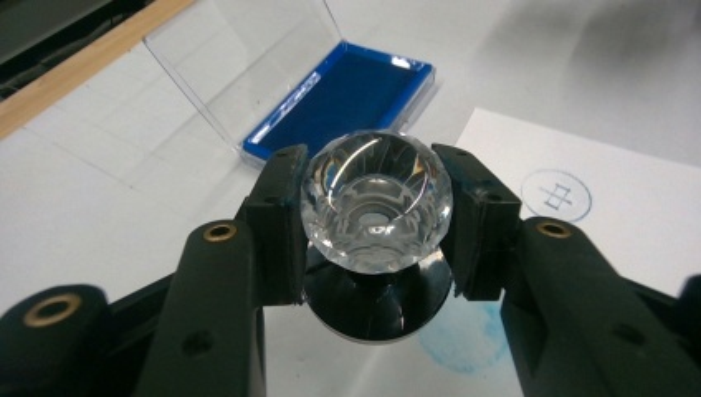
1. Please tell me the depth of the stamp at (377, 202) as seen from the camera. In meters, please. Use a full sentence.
Relative to the camera, the stamp at (377, 202) sits at a depth of 0.095 meters.
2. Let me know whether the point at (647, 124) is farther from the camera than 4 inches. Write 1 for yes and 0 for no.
1
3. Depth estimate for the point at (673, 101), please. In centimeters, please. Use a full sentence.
The z-distance from the camera to the point at (673, 101) is 24.6 centimeters.
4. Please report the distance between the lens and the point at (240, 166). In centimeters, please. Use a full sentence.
The camera is separated from the point at (240, 166) by 25.8 centimeters.
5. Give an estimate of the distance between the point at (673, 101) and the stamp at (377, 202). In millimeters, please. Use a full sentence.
Going straight from the point at (673, 101) to the stamp at (377, 202) covers 273 millimeters.
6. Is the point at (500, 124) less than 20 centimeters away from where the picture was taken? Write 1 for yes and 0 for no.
0
